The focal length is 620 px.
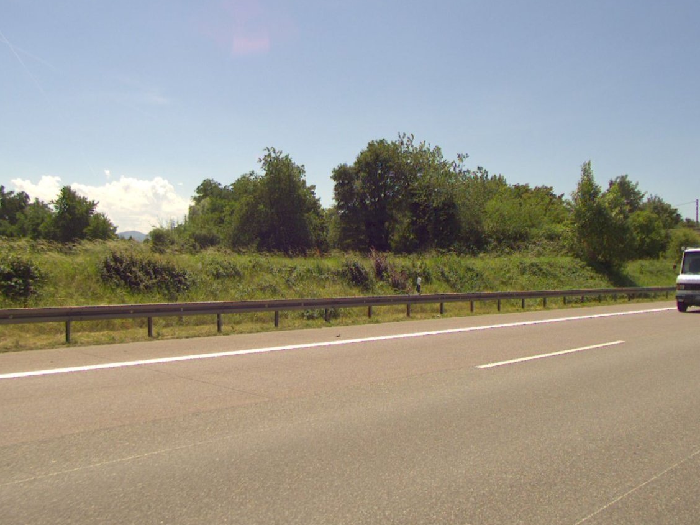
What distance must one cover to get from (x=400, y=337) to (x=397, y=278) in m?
11.7

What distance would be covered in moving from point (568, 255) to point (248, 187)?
35.4 meters

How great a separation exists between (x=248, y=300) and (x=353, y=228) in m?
41.5

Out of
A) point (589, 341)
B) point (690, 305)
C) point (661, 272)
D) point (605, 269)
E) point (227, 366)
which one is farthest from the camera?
point (661, 272)

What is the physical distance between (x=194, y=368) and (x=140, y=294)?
27.2 ft

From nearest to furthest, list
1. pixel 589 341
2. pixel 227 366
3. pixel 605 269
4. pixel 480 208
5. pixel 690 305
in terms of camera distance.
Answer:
pixel 227 366 → pixel 589 341 → pixel 690 305 → pixel 605 269 → pixel 480 208

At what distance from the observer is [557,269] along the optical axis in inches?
1453

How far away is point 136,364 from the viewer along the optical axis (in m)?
9.53

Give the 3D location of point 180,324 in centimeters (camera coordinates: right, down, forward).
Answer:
(-425, 148, 1503)

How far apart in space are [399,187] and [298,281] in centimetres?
4106

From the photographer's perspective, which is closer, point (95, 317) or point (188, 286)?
point (95, 317)

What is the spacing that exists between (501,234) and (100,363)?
1821 inches

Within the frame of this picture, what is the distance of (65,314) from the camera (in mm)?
12235

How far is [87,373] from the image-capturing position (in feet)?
28.4

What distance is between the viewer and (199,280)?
742 inches

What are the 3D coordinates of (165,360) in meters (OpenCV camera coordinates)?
(-3.07, 1.57, 9.96)

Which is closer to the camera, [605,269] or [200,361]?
[200,361]

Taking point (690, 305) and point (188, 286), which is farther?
point (690, 305)

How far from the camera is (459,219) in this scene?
56.6 metres

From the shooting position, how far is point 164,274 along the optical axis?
58.6 ft

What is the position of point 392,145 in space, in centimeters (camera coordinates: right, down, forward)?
(394, -1077, 5987)

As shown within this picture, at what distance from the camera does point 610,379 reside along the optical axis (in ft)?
29.7

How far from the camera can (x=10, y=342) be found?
12015 mm
